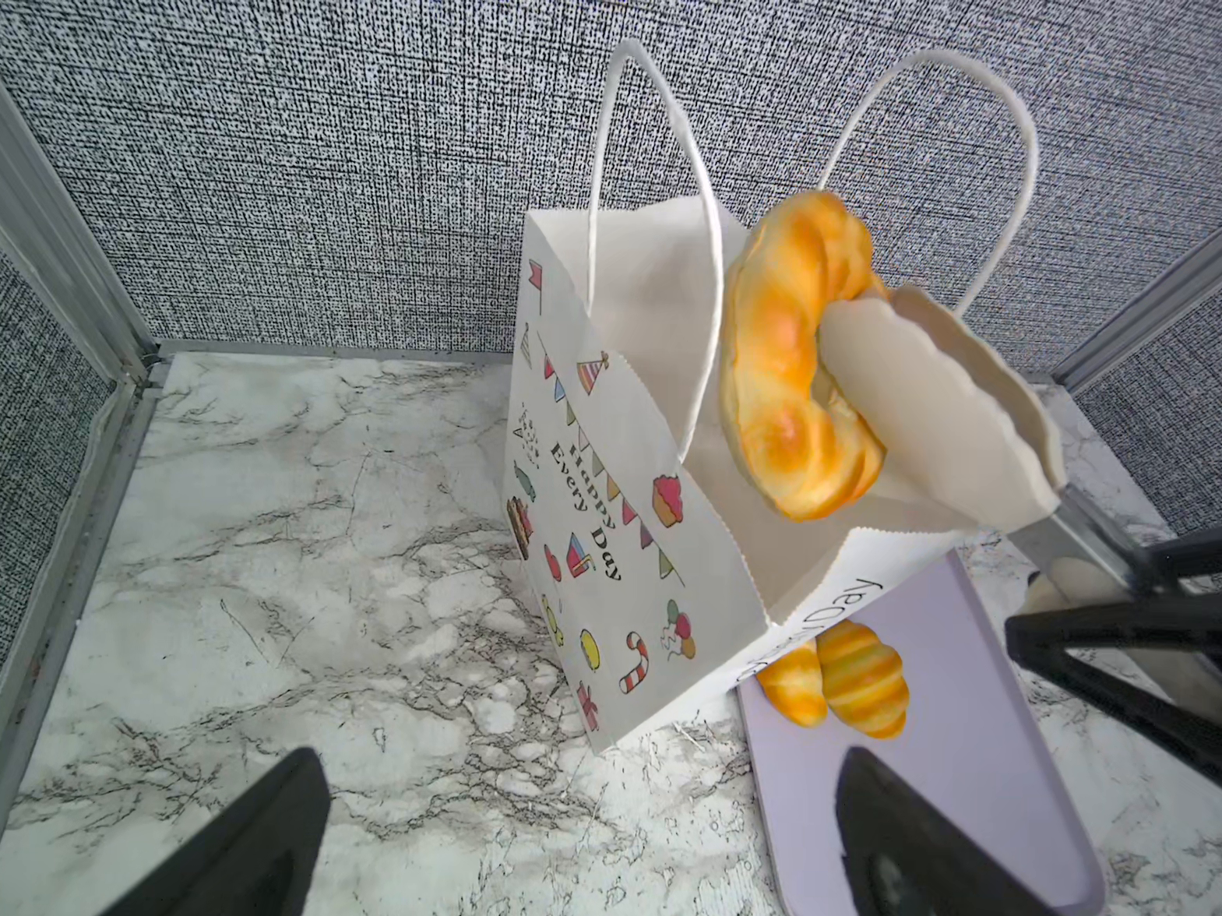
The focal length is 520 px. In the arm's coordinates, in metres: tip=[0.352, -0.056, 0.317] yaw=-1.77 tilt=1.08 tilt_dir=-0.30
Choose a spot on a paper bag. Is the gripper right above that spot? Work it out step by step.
Paper bag: at (614, 526)
Spot straight below the gripper: (486, 845)
Offset right in the picture ≈ 0.041 m
Offset up in the picture ≈ 0.113 m
Picture right, in the arm's axes = (cos(yaw), sin(yaw)) = (cos(-1.77), sin(-1.77)) = (-0.198, -0.980)
Picture up, in the arm's axes = (-sin(yaw), cos(yaw)) = (0.980, -0.198)
Move = offset right * picture right + offset up * picture up = 0.041 * (-0.198, -0.980) + 0.113 * (0.980, -0.198) = (0.103, -0.063) m
Target = tip + move = (0.352, -0.056) + (0.103, -0.063) = (0.455, -0.119) m
Length of the move = sqrt(0.103^2 + (-0.063)^2) = 0.121 m
Lined up (within 0.02 m)? 0.121 >= 0.02, so no
